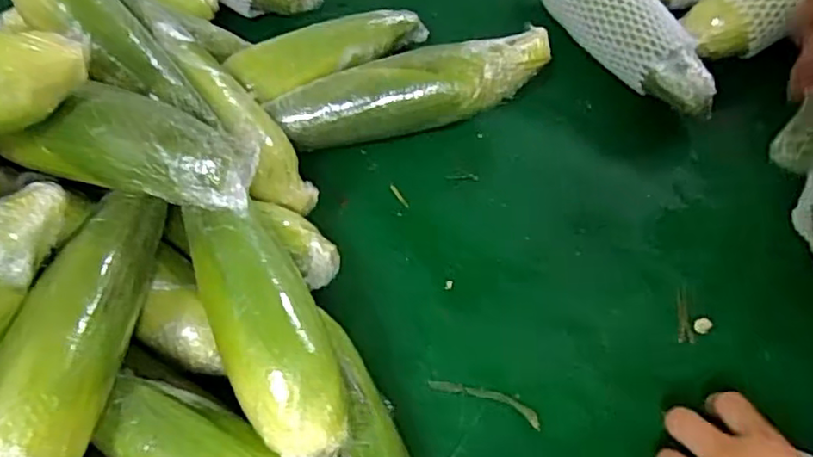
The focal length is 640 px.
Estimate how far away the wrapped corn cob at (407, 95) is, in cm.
57.4
